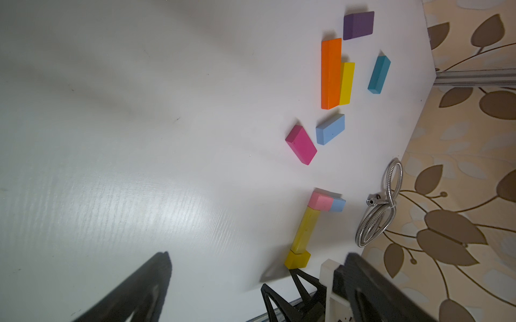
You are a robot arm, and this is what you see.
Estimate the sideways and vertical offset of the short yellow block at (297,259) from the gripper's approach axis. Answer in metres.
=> In the tool frame, pointing the fingers straight at the short yellow block at (297,259) calls for a shift of 0.079 metres to the right and 0.237 metres down.
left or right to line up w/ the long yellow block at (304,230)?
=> The answer is right.
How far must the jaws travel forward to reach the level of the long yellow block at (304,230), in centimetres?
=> Around 18.9 centimetres forward.
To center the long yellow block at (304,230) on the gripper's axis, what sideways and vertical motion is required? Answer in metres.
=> Aligning the claw with the long yellow block at (304,230) in the tool frame takes 0.090 metres to the right and 0.180 metres down.
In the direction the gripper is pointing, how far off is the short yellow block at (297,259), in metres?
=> The short yellow block at (297,259) is 0.173 metres ahead.
